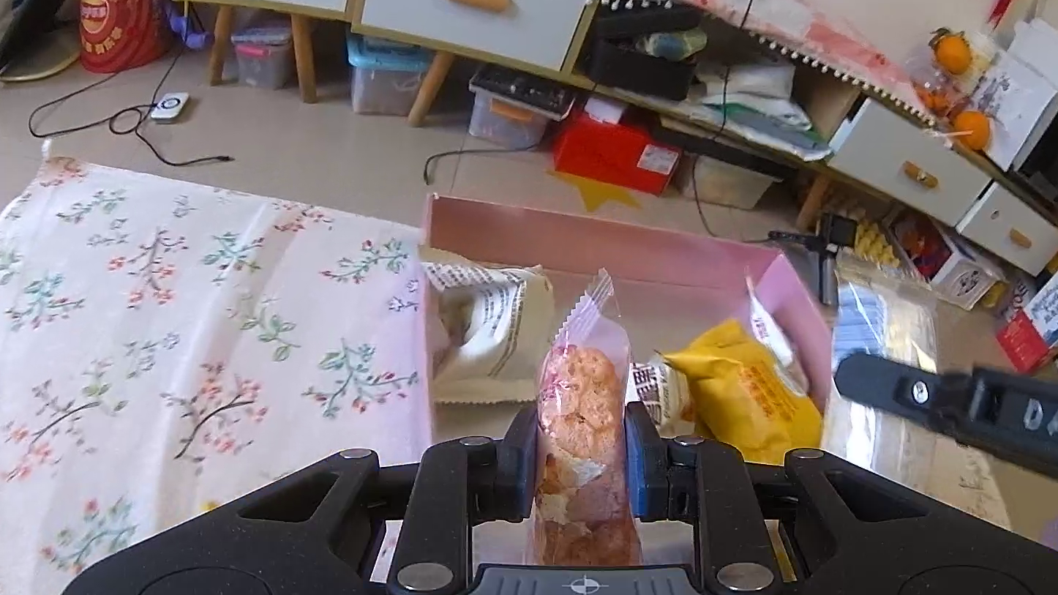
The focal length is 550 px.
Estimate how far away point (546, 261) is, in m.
0.336
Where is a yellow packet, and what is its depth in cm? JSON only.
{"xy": [745, 406], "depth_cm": 26.6}
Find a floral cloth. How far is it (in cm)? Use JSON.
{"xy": [192, 343], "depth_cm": 21.9}
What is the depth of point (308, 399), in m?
0.229
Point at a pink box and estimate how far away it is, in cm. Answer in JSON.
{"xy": [677, 284], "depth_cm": 37.6}
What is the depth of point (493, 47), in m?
0.858
